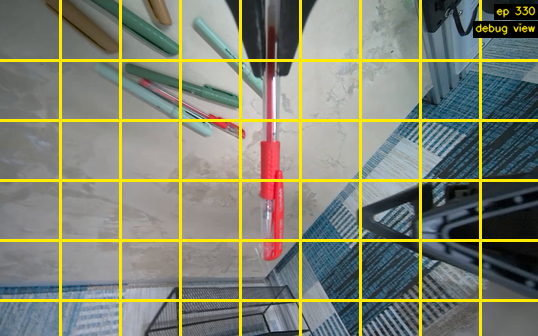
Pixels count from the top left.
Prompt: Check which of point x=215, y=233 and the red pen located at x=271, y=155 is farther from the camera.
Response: point x=215, y=233

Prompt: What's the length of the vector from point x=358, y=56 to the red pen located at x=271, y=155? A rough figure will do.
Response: roughly 331 mm

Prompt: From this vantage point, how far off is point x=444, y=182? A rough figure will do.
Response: roughly 459 mm

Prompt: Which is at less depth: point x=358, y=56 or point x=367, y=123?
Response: point x=358, y=56

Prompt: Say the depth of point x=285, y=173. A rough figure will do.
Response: roughly 412 mm

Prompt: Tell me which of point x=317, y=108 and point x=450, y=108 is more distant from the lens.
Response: point x=450, y=108

